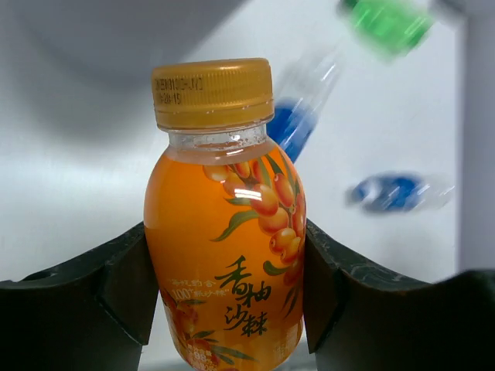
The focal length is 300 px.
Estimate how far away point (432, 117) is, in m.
0.619
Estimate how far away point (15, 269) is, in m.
0.289
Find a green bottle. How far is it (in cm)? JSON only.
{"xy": [396, 26], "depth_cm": 52.0}
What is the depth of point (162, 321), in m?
0.355
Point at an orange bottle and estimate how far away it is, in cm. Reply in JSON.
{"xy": [226, 204], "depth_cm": 9.3}
